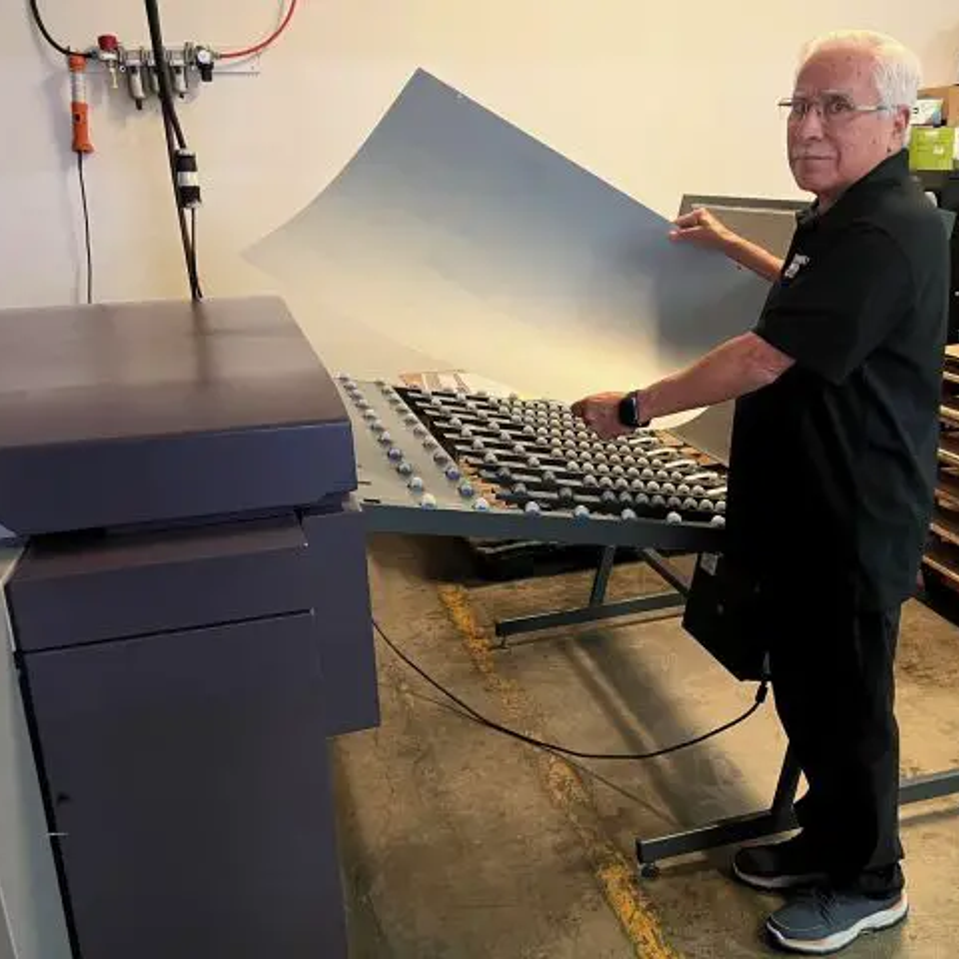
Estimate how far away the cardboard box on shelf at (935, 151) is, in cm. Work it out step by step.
Endpoints: (908, 148), (955, 148)
True span ≈ 17.0 cm
Span in pixels = 955 - 908 = 47 px
Focal length ≈ 1060 px
Distance from the camera = focal length × true span / span in pixels = 1060 × 17.0 / 47 = 383.4 cm
